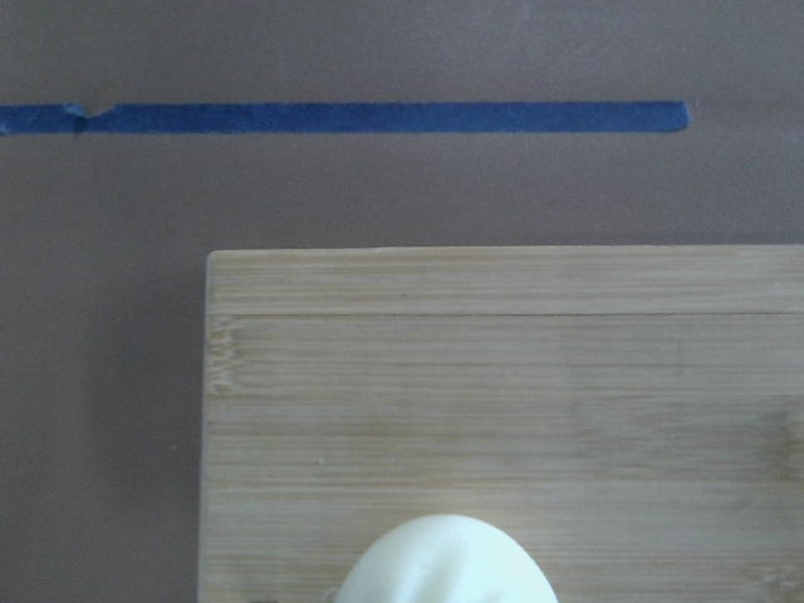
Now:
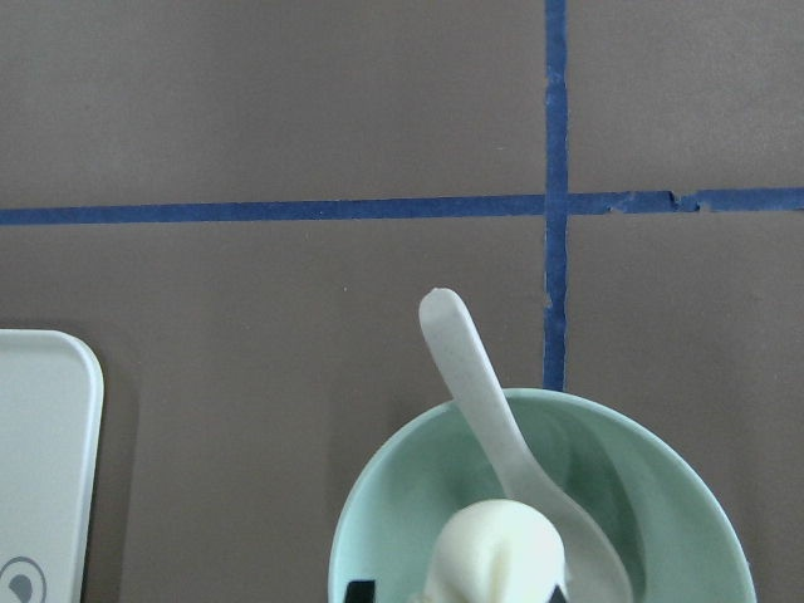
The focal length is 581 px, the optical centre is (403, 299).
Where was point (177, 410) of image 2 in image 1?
out of view
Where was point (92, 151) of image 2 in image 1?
out of view
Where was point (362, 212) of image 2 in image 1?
out of view
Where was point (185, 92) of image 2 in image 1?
out of view
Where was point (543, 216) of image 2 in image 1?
out of view
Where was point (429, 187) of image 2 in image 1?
out of view
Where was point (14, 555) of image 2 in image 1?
out of view
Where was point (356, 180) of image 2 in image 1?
out of view
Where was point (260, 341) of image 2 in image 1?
out of view
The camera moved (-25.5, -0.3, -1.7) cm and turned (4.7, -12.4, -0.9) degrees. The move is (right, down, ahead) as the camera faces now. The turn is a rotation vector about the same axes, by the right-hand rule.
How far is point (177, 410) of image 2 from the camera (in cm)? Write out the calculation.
Match in image 1: out of view, so can't triangulate
Depth ≈ 29.2 cm
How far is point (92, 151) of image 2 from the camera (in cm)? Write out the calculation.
Match in image 1: out of view, so can't triangulate
Depth ≈ 33.0 cm
